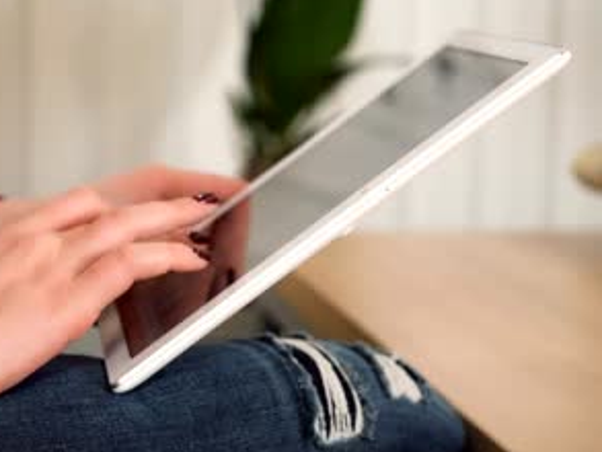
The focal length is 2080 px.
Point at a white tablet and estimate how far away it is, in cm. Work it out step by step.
Position in the image: (325, 192)
Edge pixels: (107, 360), (535, 44)
Span in the image = sqrt((535 - 107)^2 + (360 - 44)^2) = 532 px
Real span ≈ 23.8 cm
Distance = focal length * real span / span in the image = 2080 * 23.8 / 532 = 93.1 cm
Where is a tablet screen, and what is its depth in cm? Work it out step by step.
Position in the image: (317, 183)
Edge pixels: (124, 331), (494, 56)
Span in the image = sqrt((494 - 124)^2 + (331 - 56)^2) = 461 px
Real span ≈ 21.7 cm
Distance = focal length * real span / span in the image = 2080 * 21.7 / 461 = 97.9 cm
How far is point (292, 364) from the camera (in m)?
0.868
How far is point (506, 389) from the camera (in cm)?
93.1
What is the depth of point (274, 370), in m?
0.861
